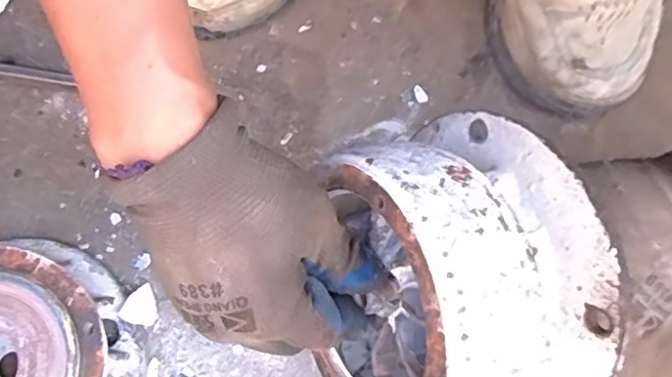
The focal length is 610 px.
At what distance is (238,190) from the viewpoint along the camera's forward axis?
9.47 inches

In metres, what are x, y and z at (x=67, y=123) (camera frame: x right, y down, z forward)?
(-0.198, -0.048, 0.424)

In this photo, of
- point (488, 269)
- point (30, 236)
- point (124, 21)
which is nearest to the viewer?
point (124, 21)

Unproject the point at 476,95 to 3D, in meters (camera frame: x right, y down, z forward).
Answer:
(0.102, -0.069, 0.477)

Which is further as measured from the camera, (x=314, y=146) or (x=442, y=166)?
(x=314, y=146)

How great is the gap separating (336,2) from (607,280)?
0.301 meters

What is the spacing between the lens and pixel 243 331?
24.4 centimetres

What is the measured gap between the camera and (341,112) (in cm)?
45.7

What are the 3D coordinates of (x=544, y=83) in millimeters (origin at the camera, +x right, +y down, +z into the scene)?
(142, -73, 455)

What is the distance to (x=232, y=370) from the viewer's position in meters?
0.388

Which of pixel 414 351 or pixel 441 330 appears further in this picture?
pixel 414 351

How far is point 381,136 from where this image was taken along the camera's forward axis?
0.456 m

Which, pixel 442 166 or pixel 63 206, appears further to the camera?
pixel 63 206

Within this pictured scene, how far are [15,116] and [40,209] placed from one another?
0.255ft

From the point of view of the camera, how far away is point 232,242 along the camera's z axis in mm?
238

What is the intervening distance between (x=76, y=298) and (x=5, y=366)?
0.267 feet

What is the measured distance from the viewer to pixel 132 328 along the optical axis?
379 millimetres

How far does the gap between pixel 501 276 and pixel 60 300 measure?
0.795 ft

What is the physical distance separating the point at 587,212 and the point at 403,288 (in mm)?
87

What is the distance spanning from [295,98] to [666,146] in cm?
26.6

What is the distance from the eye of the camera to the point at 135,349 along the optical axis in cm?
37.6

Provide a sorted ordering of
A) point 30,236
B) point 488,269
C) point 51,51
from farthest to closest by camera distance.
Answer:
1. point 51,51
2. point 30,236
3. point 488,269

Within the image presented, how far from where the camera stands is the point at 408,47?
1.568ft
